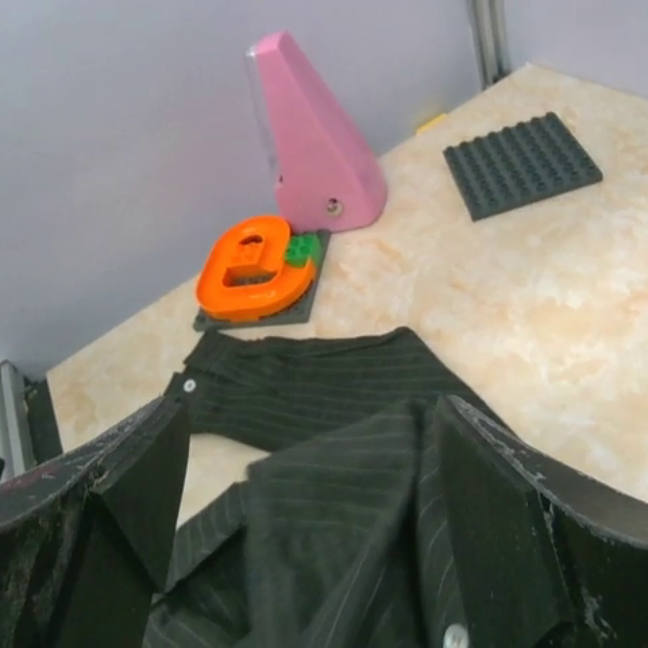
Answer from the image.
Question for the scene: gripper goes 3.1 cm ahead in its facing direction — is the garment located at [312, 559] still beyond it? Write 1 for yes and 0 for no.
1
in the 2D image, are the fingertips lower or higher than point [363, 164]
lower
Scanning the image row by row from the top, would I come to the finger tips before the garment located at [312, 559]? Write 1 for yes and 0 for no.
1
